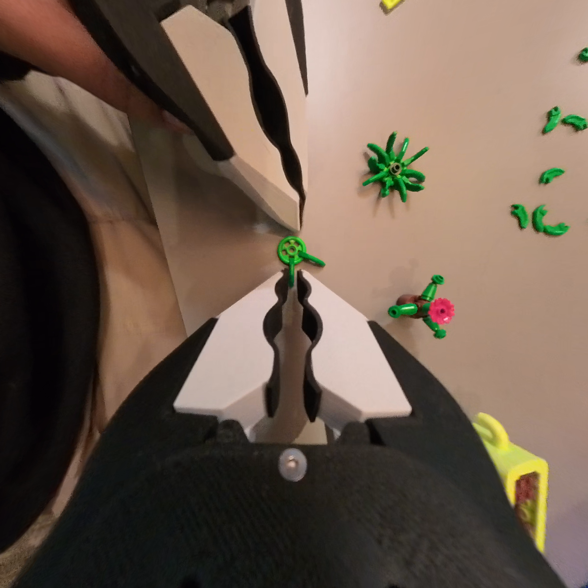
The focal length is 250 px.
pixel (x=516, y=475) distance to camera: 14 cm
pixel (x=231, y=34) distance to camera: 9 cm
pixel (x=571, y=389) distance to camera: 19 cm
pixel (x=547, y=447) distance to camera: 19 cm
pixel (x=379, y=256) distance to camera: 17 cm
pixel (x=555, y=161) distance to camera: 18 cm
